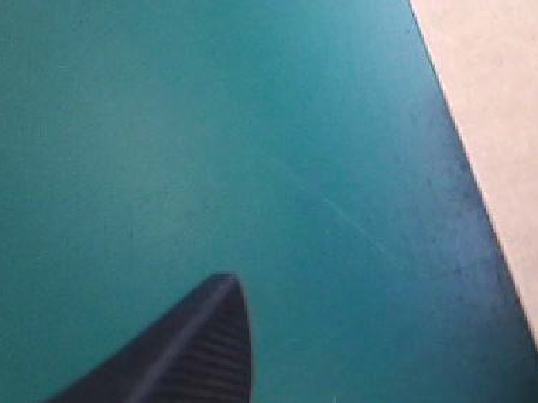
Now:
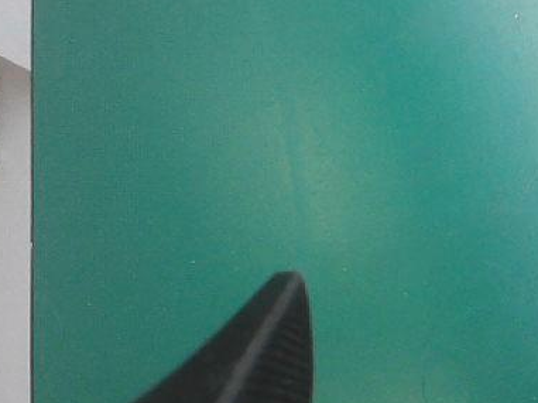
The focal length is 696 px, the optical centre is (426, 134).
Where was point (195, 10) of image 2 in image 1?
out of view
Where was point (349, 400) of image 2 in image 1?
out of view
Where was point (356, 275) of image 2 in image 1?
out of view
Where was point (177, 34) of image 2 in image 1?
out of view
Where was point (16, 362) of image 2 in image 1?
out of view
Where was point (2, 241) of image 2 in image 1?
out of view
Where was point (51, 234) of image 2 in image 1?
out of view
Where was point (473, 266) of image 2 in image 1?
out of view
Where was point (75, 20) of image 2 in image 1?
out of view
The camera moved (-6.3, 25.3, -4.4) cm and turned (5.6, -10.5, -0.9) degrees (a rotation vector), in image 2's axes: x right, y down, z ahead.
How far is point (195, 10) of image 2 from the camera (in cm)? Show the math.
In image 1: out of view, so can't triangulate
Estimated depth ≈ 49.5 cm
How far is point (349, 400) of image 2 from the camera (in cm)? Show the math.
In image 1: out of view, so can't triangulate
Estimated depth ≈ 35.4 cm
